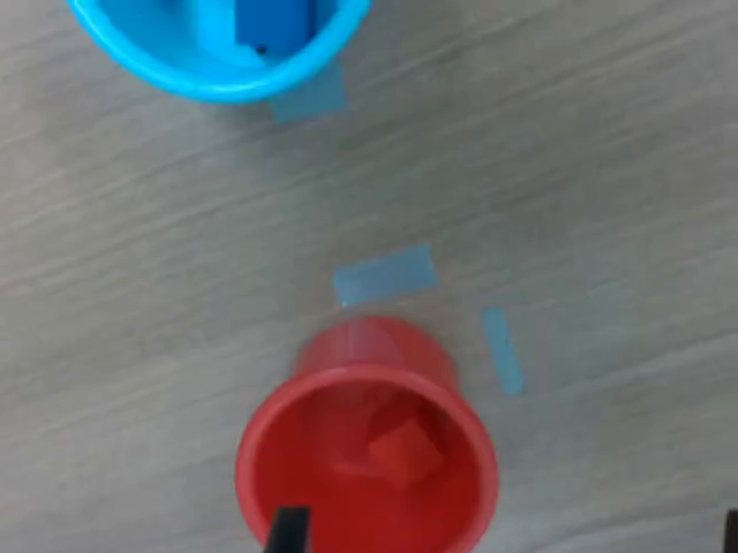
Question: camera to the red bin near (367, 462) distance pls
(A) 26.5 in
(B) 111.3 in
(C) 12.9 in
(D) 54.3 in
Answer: (C)

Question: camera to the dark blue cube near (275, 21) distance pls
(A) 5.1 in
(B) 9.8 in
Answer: (B)

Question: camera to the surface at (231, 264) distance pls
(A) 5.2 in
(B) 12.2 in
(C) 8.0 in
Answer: (B)

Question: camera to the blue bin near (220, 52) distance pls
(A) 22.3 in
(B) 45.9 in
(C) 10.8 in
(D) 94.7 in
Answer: (C)

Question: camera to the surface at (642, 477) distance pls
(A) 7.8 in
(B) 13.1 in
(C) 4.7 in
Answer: (B)

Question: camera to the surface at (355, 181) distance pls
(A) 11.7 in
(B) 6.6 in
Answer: (A)

